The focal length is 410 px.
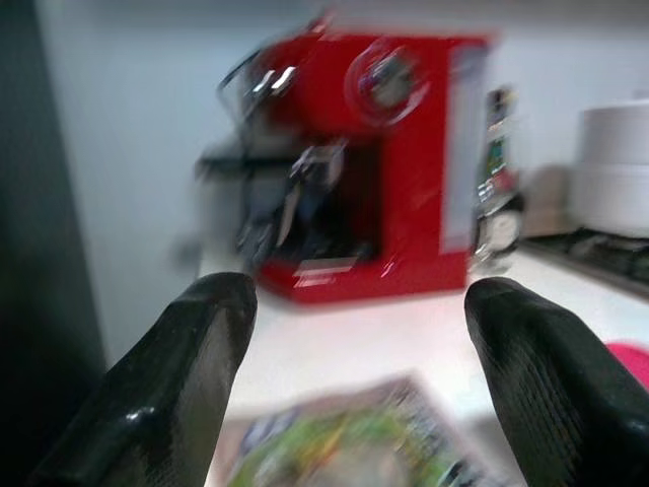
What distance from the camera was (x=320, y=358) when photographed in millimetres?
318

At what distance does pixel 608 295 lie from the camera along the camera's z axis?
43.1 centimetres

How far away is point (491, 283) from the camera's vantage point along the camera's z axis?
0.311 ft

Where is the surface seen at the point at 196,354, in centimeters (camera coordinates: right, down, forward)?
(-2.1, 1.7, 6.5)

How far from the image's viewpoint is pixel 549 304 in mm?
76

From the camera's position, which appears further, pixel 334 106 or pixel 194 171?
pixel 194 171

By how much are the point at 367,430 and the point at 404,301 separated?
215 millimetres

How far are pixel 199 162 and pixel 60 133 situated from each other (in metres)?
0.161

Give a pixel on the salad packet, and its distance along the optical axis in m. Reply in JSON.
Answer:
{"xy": [355, 457], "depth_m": 0.201}

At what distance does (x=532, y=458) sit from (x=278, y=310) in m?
0.342

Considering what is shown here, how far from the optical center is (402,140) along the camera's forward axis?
1.320ft

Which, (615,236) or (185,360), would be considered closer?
(185,360)

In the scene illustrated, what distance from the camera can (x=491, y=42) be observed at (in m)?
0.402

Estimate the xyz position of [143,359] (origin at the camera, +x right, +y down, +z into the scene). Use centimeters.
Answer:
(-2.8, 1.7, 6.2)

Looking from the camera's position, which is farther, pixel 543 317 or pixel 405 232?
pixel 405 232

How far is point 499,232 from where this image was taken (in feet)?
1.818

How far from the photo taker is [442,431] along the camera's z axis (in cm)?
22.1

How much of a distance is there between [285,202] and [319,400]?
0.769 feet
